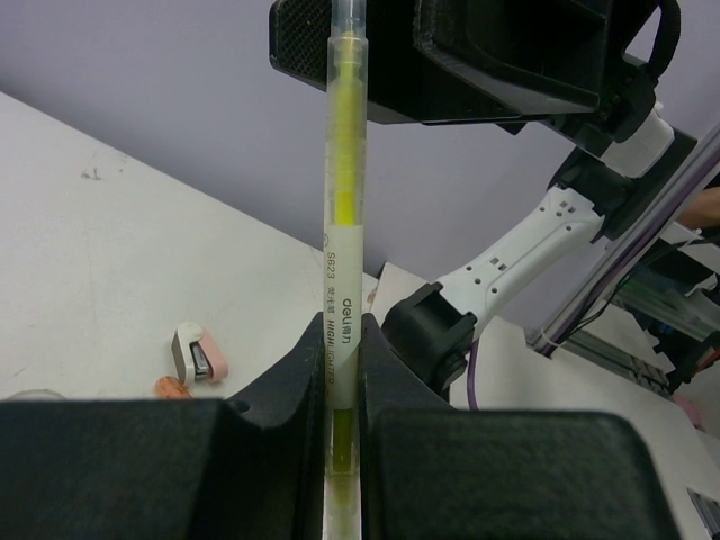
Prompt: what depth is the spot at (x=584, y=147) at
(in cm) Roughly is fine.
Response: Estimated at 28 cm.

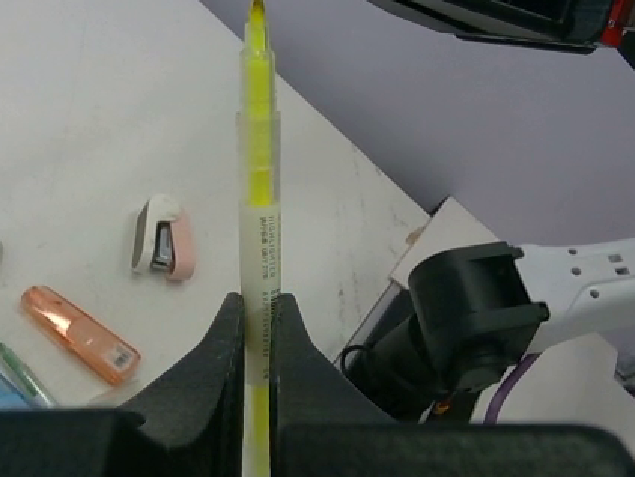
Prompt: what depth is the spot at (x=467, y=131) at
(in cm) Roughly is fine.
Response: Estimated at 68 cm.

